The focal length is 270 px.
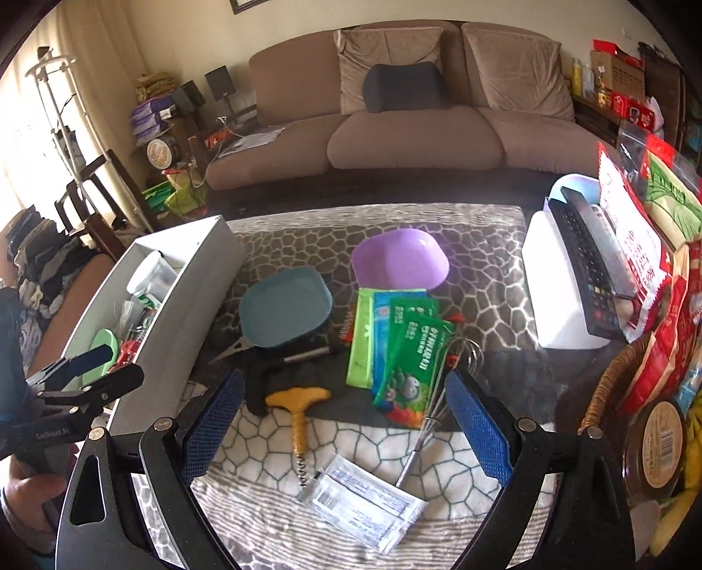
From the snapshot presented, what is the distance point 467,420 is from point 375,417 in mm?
197

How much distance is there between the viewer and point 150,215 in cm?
119.1

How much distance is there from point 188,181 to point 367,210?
1.20 meters

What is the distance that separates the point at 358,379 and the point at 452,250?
0.25 meters

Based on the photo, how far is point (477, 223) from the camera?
0.42m

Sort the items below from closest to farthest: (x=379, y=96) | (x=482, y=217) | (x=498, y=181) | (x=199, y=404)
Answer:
(x=199, y=404)
(x=482, y=217)
(x=498, y=181)
(x=379, y=96)

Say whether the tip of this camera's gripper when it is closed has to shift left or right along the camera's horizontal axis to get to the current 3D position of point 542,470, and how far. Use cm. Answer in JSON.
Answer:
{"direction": "right", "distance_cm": 5.3}

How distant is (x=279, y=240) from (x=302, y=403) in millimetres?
328

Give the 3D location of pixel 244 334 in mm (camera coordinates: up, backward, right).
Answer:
(-58, -334, -132)

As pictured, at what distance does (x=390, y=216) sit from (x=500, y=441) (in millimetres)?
457

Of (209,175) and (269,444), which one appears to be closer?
(269,444)

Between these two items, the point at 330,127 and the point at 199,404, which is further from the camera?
the point at 330,127

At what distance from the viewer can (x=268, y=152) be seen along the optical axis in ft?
3.16

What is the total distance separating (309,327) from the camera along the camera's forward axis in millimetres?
339

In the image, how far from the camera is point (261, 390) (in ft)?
0.98

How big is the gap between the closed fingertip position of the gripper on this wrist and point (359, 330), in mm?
191

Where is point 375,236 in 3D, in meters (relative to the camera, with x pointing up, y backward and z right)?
(0.086, -0.415, 0.048)

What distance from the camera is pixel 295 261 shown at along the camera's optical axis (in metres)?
0.46

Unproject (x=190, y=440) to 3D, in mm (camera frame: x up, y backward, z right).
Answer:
(-48, -66, -49)

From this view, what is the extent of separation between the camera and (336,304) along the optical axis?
37.4 centimetres

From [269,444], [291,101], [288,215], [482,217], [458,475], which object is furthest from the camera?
[291,101]

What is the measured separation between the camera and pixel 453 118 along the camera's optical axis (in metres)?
0.84

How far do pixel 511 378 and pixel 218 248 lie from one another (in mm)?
451

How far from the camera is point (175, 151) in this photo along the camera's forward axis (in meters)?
1.34

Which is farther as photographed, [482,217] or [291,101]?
[291,101]

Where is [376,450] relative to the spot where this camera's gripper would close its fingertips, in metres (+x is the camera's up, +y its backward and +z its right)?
(-0.126, -0.109, 0.031)

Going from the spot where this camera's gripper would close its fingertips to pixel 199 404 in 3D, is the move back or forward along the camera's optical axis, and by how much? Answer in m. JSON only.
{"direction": "back", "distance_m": 0.047}
